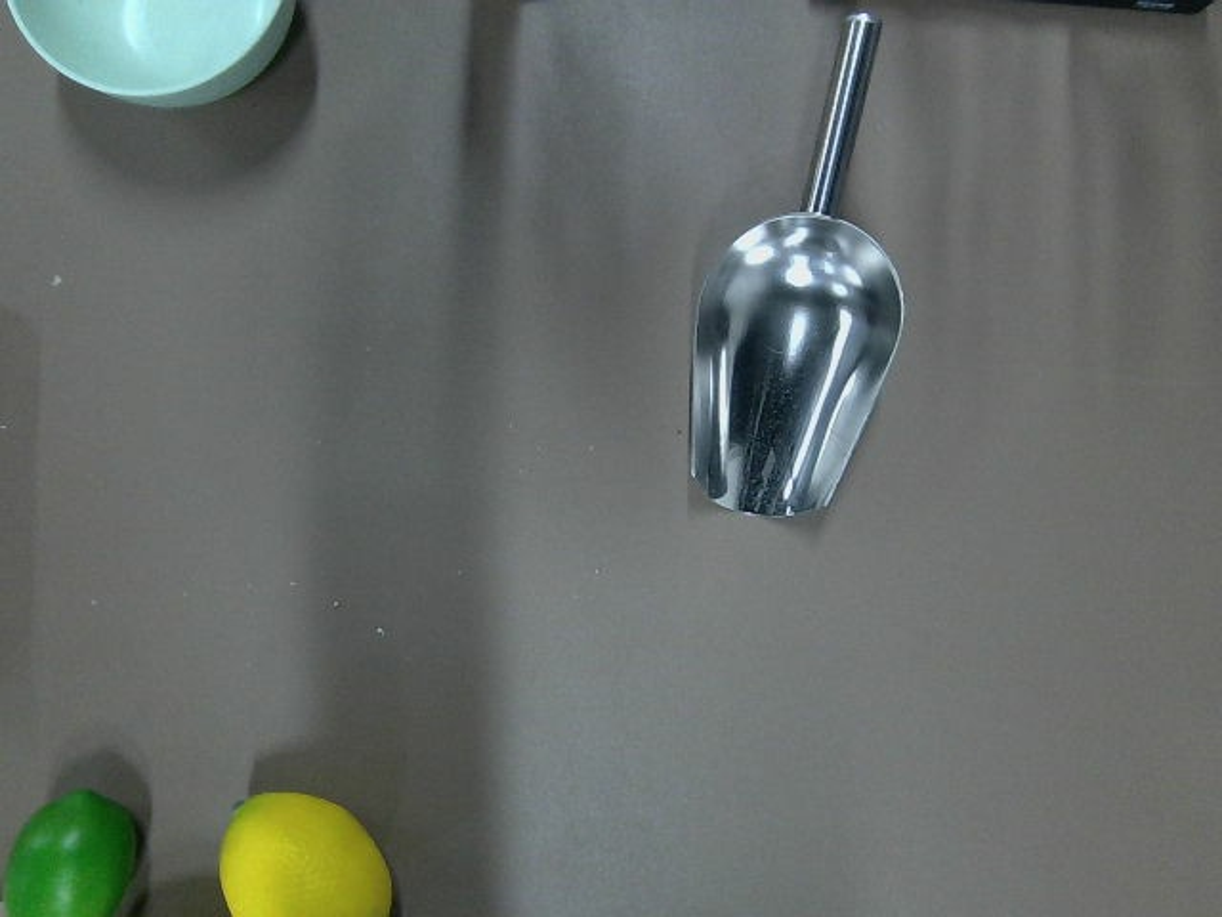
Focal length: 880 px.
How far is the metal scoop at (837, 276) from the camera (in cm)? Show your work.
Real span ~ 8.3 cm
Endpoints: (739, 238), (903, 302)
Span in the image = sqrt((903 - 739)**2 + (302 - 238)**2) = 176 px
Depth = focal length * real span / span in the image = 880 * 8.3 / 176 = 41.5 cm
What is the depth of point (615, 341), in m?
0.46
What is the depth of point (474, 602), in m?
0.45
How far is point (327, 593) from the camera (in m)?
0.45
